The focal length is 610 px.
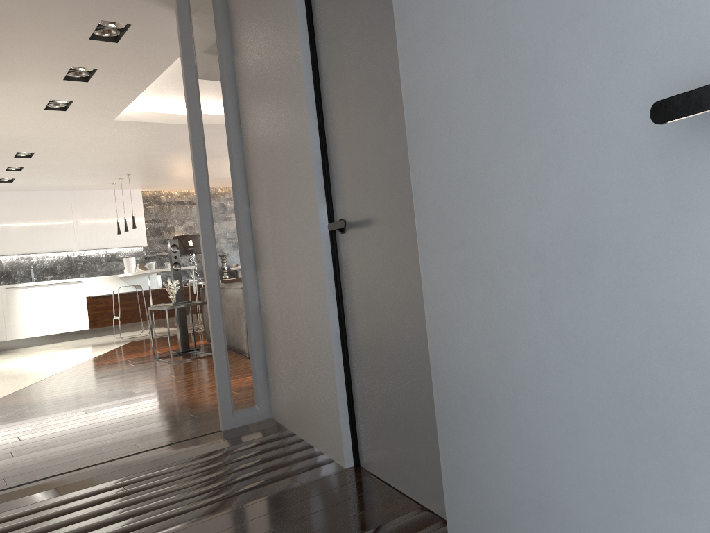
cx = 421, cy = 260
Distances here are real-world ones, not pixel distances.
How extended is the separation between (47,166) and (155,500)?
24.2 ft

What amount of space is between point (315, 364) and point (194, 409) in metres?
1.62

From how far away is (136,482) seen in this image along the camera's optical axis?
2.54 meters

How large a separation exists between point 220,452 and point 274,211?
116 centimetres

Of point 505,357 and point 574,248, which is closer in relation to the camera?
point 574,248

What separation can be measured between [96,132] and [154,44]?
2810mm

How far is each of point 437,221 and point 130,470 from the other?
2190mm

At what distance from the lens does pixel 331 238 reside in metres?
2.44

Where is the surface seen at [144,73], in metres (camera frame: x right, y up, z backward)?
(-2.23, 1.51, -4.91)

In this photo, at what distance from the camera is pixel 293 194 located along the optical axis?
106 inches

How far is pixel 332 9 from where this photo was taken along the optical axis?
226 centimetres

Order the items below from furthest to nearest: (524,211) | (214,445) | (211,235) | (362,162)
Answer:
(211,235)
(214,445)
(362,162)
(524,211)

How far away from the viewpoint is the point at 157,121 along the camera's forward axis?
6.49m

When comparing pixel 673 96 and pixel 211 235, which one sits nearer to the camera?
pixel 673 96

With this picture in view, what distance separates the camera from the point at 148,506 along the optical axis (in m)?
2.25

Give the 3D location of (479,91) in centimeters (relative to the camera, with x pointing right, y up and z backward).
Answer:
(11, 31, -112)

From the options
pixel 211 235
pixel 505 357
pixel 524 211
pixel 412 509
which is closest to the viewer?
pixel 524 211

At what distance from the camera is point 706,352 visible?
0.76 meters

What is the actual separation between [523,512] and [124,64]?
4735 mm

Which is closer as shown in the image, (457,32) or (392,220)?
(457,32)

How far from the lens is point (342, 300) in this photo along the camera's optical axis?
2443 mm

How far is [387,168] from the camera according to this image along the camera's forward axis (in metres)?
1.99

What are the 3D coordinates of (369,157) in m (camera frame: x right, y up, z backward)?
(-0.18, 0.35, -2.11)
